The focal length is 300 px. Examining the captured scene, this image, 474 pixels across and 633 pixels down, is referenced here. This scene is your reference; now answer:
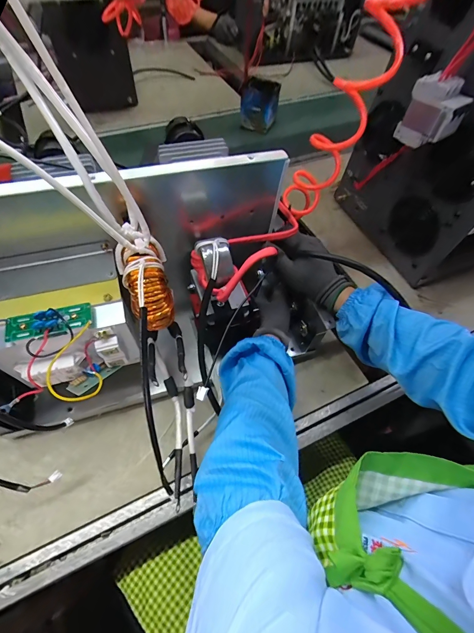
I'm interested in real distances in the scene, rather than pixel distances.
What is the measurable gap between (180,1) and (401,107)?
125.4cm

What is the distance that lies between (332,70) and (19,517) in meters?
1.62

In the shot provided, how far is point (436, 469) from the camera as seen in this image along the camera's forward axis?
0.785 feet

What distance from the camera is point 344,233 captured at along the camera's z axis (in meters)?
0.73

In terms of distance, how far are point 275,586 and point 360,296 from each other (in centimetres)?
35.6

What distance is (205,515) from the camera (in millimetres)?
260

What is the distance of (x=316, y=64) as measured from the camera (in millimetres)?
1224

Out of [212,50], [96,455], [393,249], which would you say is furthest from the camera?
[212,50]

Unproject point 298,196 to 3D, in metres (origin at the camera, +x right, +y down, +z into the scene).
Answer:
(0.137, -0.264, 0.680)

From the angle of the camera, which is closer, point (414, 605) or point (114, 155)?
point (414, 605)

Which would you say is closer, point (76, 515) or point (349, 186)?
point (76, 515)

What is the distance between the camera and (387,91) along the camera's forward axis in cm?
52.1

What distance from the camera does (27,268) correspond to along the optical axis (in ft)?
1.25

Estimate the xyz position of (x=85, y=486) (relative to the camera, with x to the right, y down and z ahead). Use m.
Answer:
(-0.213, 0.240, 0.411)

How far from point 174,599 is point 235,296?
1.497 feet

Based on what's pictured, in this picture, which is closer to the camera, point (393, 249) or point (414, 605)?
point (414, 605)

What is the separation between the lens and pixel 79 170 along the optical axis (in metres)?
0.28

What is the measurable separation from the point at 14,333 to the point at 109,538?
292mm

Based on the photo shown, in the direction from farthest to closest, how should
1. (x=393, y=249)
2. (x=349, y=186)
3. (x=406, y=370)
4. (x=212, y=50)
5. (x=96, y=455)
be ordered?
1. (x=212, y=50)
2. (x=349, y=186)
3. (x=393, y=249)
4. (x=96, y=455)
5. (x=406, y=370)

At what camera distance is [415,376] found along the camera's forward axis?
14.77 inches

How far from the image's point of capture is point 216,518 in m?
0.25

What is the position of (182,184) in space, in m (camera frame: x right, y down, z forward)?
(-0.075, -0.181, 0.419)

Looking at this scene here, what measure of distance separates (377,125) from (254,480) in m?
0.66
